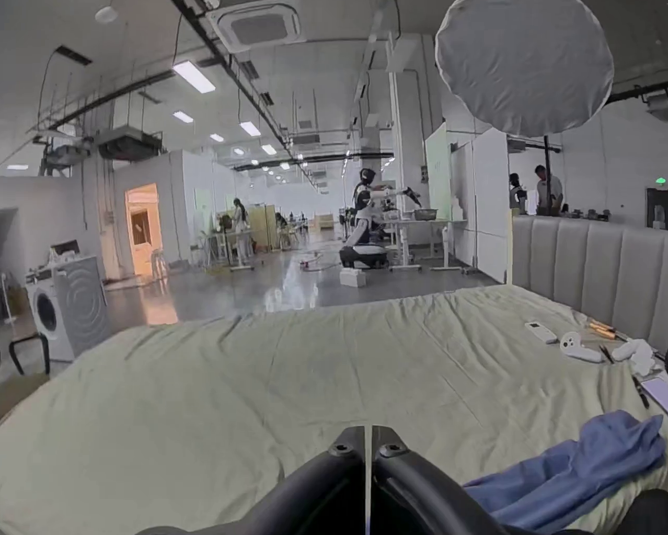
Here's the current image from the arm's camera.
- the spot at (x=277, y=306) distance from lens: 3.217 m.
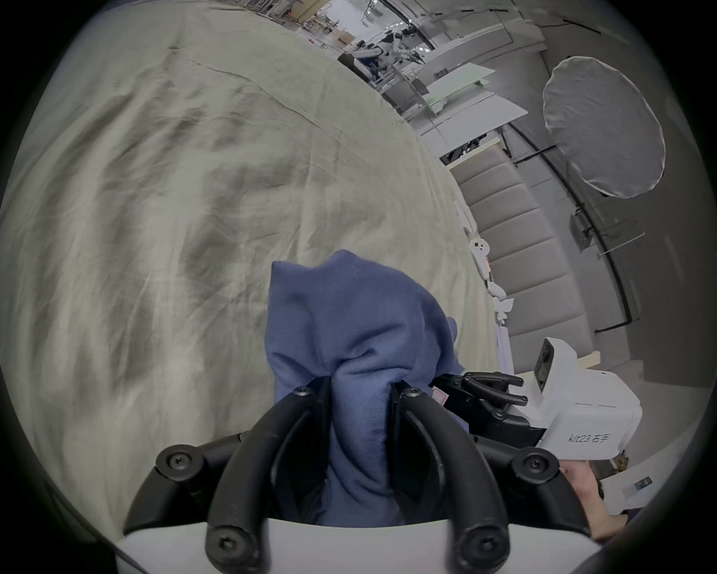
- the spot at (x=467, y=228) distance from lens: 0.617 m.
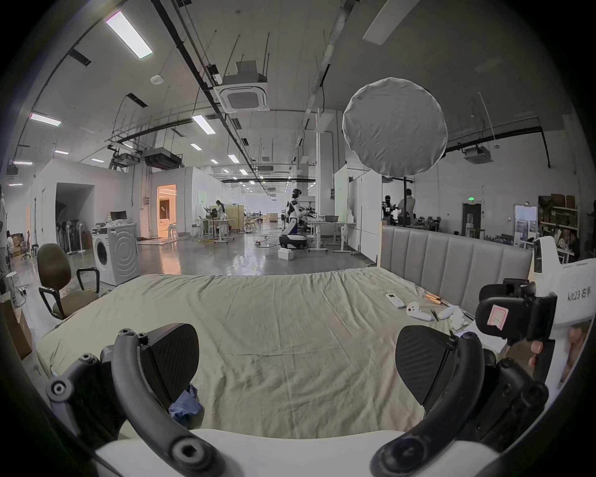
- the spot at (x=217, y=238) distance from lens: 5.720 m.
